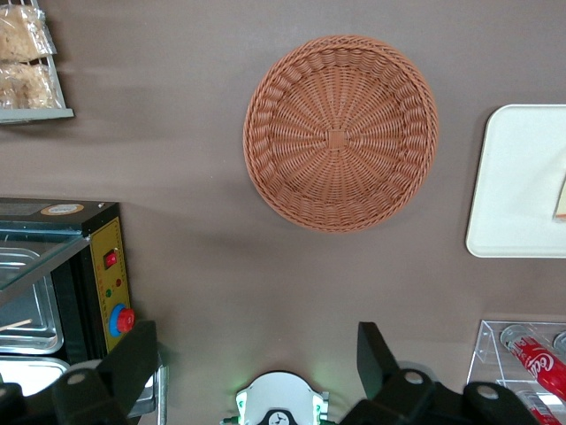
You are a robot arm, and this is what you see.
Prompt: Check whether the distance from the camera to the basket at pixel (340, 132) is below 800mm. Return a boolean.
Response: True

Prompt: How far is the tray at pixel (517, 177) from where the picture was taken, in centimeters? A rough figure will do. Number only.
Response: 58

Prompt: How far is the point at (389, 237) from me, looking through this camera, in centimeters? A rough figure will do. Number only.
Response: 63

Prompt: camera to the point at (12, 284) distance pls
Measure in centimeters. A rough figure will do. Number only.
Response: 38

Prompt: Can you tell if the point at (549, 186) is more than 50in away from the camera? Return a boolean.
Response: False

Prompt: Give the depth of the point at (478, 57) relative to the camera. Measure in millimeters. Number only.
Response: 526

